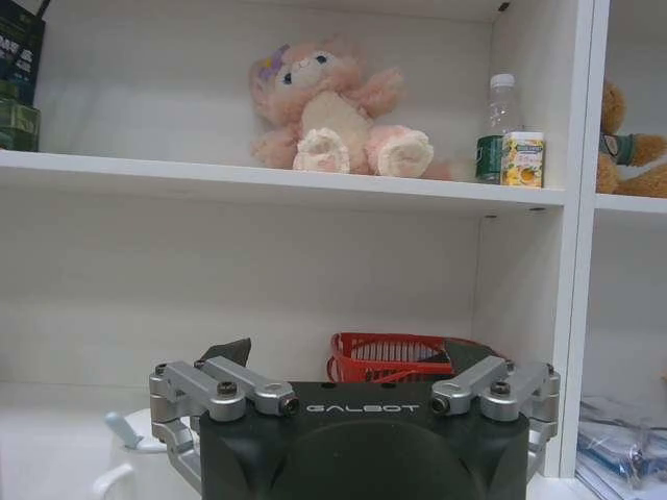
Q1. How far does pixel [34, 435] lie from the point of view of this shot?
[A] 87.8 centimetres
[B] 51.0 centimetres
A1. [B] 51.0 centimetres

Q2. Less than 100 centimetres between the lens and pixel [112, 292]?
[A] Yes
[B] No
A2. [A] Yes

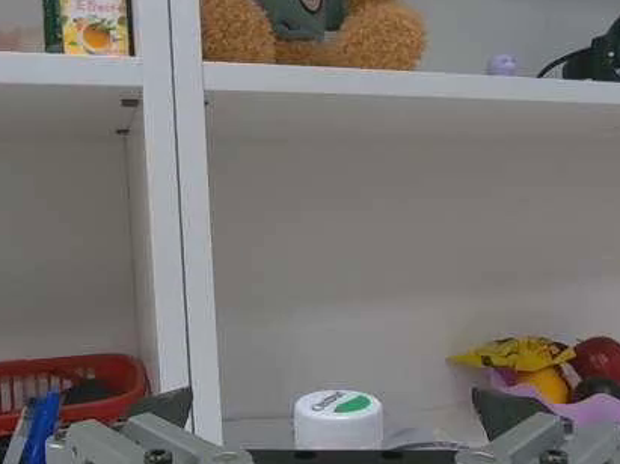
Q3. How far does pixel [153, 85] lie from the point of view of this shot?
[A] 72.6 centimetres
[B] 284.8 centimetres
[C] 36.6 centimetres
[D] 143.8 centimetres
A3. [C] 36.6 centimetres

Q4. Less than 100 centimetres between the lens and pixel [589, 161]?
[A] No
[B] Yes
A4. [B] Yes

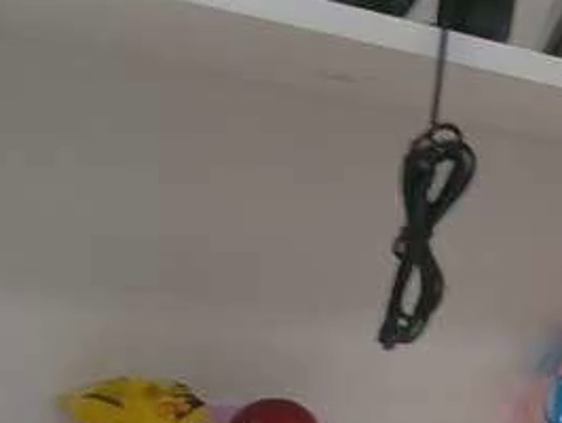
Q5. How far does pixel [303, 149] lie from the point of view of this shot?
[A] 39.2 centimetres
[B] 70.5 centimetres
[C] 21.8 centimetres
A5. [B] 70.5 centimetres

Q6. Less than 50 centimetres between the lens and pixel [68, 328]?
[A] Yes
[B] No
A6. [B] No

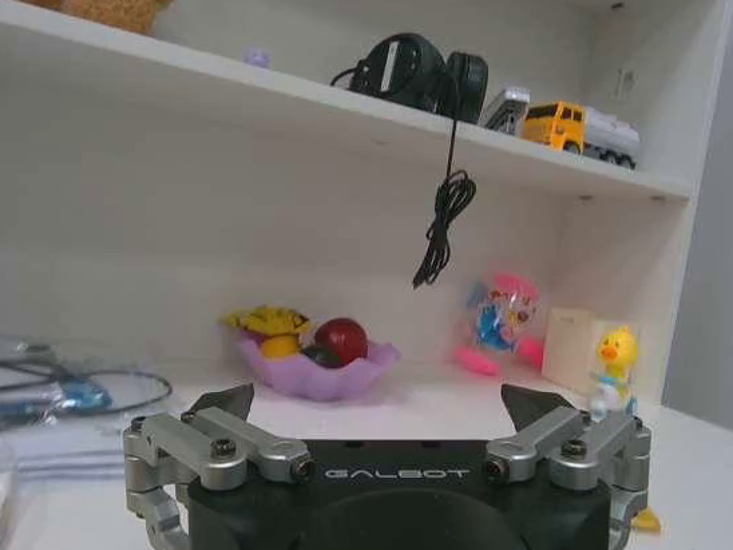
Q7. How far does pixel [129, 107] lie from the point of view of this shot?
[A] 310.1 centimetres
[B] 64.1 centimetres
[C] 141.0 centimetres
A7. [B] 64.1 centimetres

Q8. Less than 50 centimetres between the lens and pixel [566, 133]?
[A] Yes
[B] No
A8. [B] No

